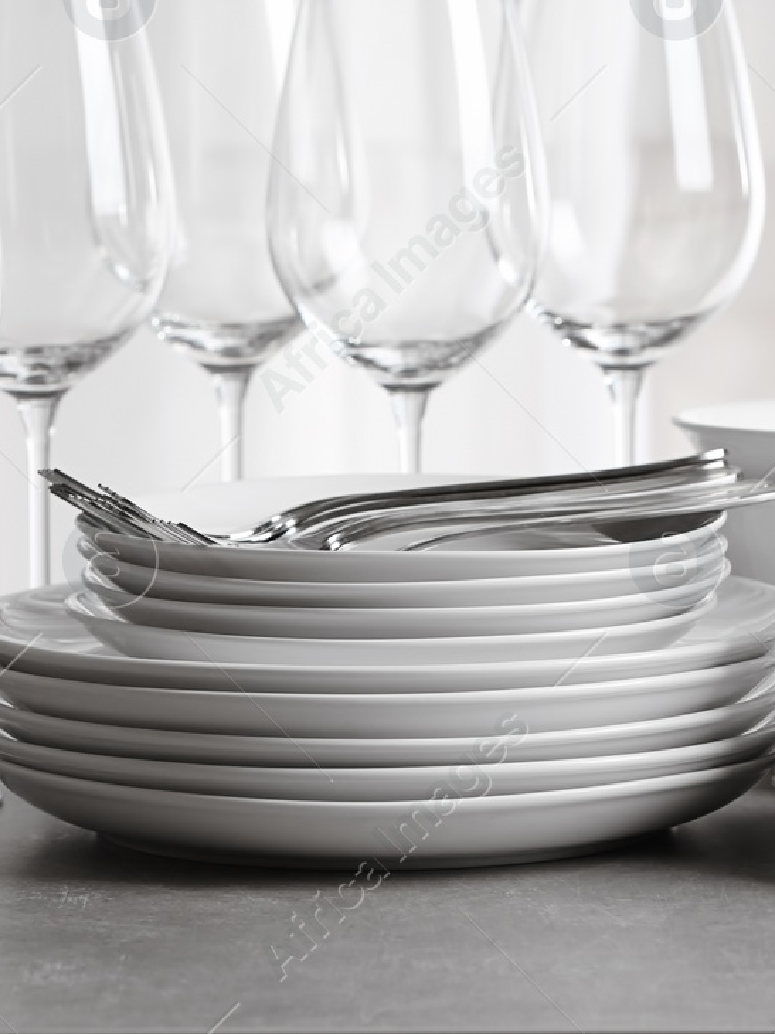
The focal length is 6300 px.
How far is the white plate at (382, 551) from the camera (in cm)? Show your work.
Edge pixels: (103, 551), (643, 551)
True span ≈ 15.5 cm
Apparent span = 643 − 103 = 540 px
Depth = focal length × true span ÷ apparent span = 6300 × 15.5 ÷ 540 = 180.8 cm
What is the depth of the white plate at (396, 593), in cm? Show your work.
Edge pixels: (94, 585), (723, 568)
True span ≈ 18.1 cm
Apparent span = √((723 − 94)² + (585 − 568)²) = 629 px
Depth = focal length × true span ÷ apparent span = 6300 × 18.1 ÷ 629 = 181.3 cm
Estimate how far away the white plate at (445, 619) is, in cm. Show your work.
Edge pixels: (93, 594), (716, 590)
True span ≈ 17.9 cm
Apparent span = √((716 − 93)² + (594 − 590)²) = 623 px
Depth = focal length × true span ÷ apparent span = 6300 × 17.9 ÷ 623 = 181.0 cm
